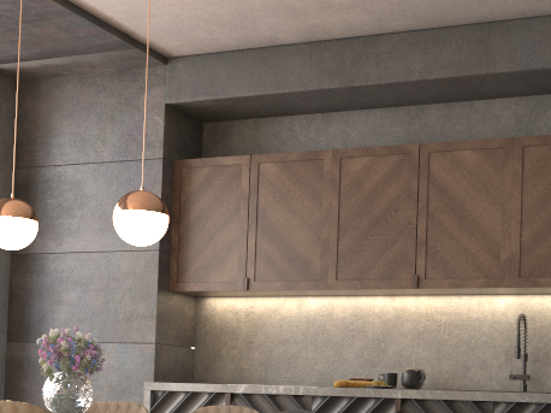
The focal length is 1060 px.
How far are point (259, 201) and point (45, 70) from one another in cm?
176

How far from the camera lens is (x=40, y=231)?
290 inches

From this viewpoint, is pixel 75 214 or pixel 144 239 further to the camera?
pixel 75 214

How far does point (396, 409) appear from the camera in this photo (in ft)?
19.4

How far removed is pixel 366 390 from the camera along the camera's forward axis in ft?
19.7

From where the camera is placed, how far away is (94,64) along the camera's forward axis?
7197 mm

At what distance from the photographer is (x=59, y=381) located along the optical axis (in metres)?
4.60

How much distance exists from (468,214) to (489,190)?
0.18 meters

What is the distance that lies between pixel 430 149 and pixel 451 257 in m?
0.66

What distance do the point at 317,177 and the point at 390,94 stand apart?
0.67m

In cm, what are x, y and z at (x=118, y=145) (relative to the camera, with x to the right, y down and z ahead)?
(-103, -39, 719)

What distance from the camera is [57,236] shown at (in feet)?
23.9

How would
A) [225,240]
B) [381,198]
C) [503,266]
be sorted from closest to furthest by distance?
[503,266] → [381,198] → [225,240]

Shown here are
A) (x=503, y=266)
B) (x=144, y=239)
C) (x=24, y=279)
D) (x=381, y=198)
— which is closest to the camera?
(x=144, y=239)

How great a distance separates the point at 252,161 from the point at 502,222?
5.55ft

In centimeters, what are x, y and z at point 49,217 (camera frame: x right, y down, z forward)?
(-152, 8, 735)

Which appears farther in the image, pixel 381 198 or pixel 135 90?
pixel 135 90

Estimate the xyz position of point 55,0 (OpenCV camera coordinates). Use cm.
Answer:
(-120, -111, 613)

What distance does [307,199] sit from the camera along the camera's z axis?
667cm

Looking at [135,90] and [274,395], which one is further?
[135,90]

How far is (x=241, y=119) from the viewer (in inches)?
291

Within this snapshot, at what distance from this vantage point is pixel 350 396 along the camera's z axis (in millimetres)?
6158

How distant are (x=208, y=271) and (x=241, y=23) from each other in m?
1.55
